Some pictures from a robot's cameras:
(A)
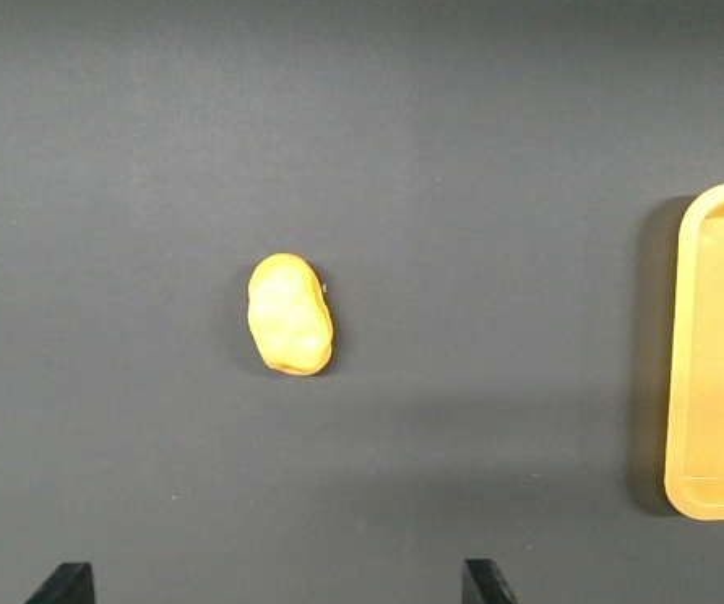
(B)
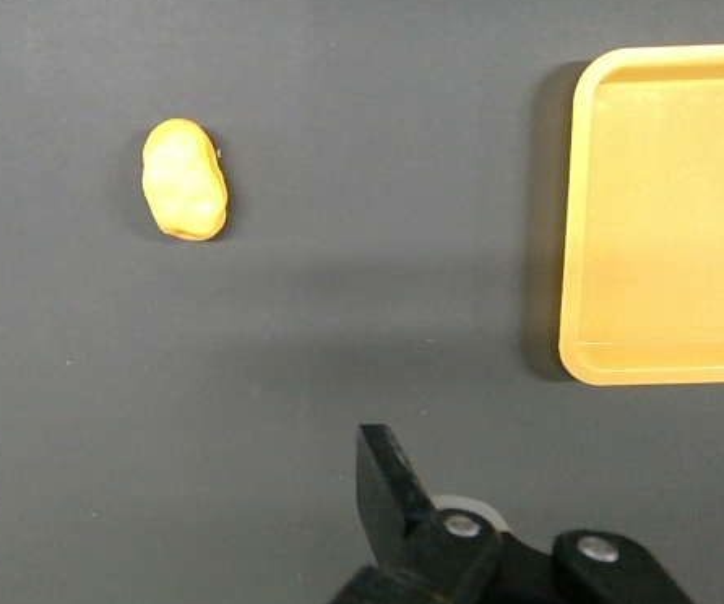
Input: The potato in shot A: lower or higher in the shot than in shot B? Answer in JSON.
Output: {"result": "lower"}
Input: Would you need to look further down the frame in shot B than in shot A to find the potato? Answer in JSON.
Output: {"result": "no"}
